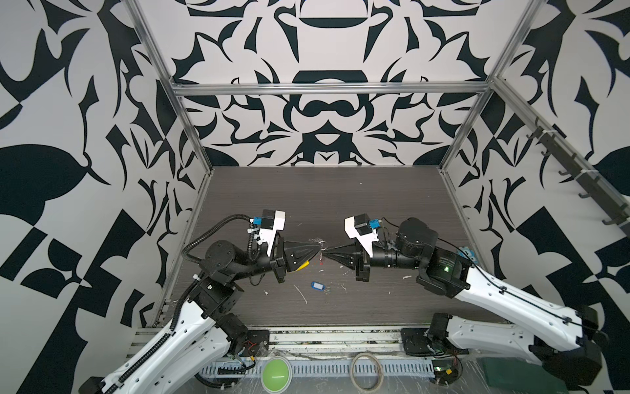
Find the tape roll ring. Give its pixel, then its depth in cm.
(381, 373), 68.8 cm
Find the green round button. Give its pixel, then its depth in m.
(276, 375), 0.689 m
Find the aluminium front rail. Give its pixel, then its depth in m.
(306, 342), 0.762 m
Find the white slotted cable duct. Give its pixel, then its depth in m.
(387, 366), 0.721 m
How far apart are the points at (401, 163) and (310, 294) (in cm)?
79.2
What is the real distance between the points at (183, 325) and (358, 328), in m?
0.533
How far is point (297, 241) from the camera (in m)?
0.538
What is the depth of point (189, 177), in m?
1.109
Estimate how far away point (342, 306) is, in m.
0.827
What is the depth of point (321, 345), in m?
0.759
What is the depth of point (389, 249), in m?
0.514
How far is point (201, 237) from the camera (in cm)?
40.9
